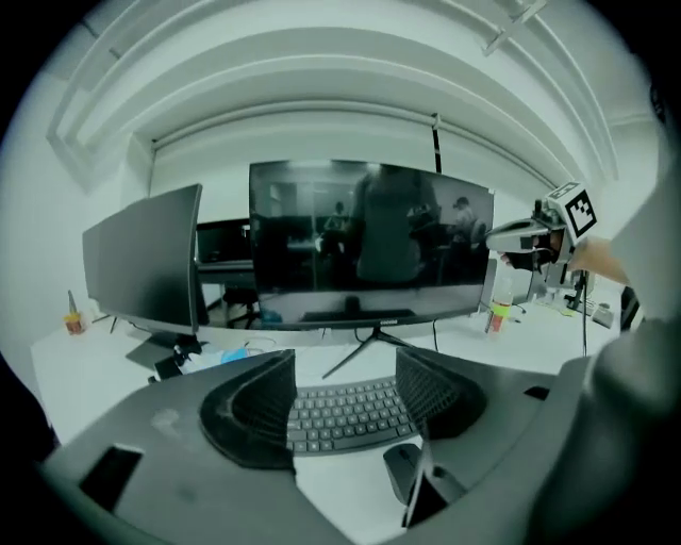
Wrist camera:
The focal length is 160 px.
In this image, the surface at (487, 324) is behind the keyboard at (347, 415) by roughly 19.0 cm.
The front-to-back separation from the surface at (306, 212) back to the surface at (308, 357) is 10.7 cm.
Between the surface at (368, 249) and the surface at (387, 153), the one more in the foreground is the surface at (368, 249).
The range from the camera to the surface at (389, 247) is 33.4 cm.
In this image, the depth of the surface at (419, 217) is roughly 32.4 cm.
